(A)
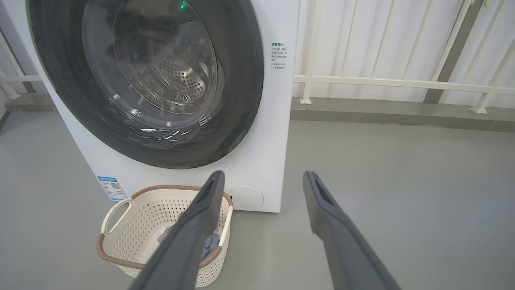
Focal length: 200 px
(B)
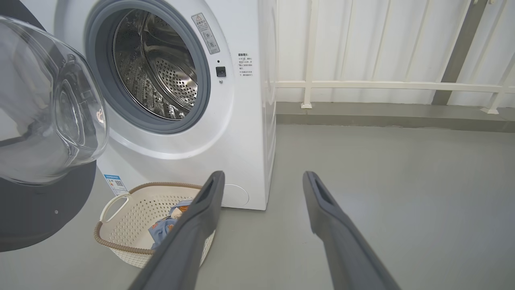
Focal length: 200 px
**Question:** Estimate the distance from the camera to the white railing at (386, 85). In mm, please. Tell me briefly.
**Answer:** About 1150 millimeters from the camera.

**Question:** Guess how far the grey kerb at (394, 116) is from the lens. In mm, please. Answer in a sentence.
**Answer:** The depth is 1142 millimeters.

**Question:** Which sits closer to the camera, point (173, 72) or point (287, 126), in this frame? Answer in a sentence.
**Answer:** It looks like point (173, 72) is nearer.

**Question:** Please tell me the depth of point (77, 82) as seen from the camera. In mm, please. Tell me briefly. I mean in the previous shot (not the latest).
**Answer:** About 416 millimeters from the camera.

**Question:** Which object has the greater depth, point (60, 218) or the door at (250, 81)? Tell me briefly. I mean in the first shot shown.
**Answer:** Point (60, 218).

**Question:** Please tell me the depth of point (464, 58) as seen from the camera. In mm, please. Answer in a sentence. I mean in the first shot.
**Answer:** Point (464, 58) sits about 1050 millimeters away.

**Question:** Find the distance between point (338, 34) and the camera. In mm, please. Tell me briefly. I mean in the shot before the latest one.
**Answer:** Estimated at 1109 millimeters.

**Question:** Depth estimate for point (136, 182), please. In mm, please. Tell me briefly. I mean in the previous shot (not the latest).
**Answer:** 583 millimeters.

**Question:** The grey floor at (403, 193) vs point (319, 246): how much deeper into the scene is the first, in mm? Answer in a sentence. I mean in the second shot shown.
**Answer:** The gap is 153 millimeters.

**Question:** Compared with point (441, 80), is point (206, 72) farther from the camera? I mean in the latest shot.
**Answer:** nope

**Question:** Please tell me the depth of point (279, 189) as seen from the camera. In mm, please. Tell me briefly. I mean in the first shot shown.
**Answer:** Estimated at 546 millimeters.

